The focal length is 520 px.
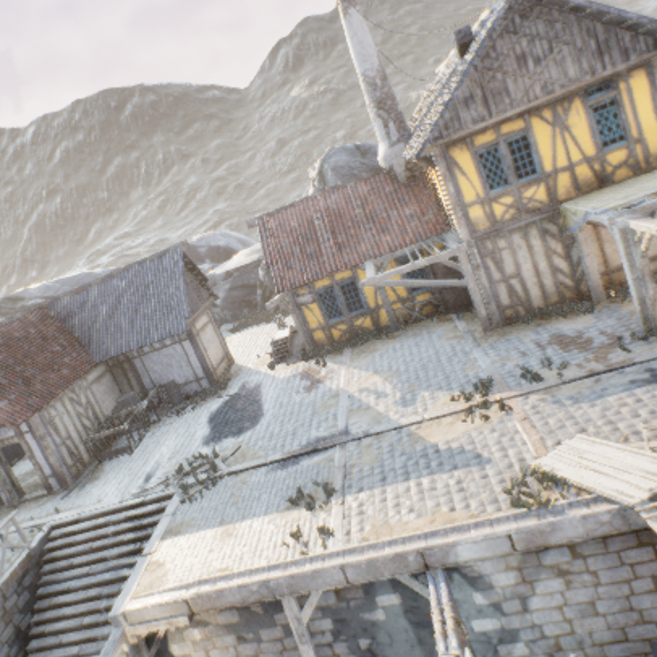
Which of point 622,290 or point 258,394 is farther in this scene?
point 258,394

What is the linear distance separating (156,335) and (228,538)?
413 inches

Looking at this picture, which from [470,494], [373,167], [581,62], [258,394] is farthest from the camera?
[373,167]

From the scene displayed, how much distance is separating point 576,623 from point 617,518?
2.06m

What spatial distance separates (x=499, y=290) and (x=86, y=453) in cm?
1522

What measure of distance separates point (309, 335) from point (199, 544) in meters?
10.4

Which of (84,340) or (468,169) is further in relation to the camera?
(84,340)

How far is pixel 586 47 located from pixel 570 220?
4.44m

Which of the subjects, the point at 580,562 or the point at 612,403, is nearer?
the point at 580,562

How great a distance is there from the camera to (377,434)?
13474 mm

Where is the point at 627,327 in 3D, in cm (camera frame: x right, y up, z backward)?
(737, 7, -1431)

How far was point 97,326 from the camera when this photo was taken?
68.6 feet

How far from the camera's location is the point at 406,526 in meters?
10.0

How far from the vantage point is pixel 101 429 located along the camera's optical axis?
63.6 feet

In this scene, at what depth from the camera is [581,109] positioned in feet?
49.2

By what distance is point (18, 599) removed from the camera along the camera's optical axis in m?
13.2

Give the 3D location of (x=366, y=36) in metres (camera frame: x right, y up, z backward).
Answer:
(1.31, 10.75, -18.92)

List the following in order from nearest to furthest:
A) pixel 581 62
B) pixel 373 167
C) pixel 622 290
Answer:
pixel 581 62 < pixel 622 290 < pixel 373 167

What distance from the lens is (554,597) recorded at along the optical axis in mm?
9476

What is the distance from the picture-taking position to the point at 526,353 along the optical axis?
48.7 feet

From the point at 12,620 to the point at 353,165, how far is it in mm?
23857

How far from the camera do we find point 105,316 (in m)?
21.0

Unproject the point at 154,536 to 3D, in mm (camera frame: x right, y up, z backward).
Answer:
(-4321, -5100, -12484)
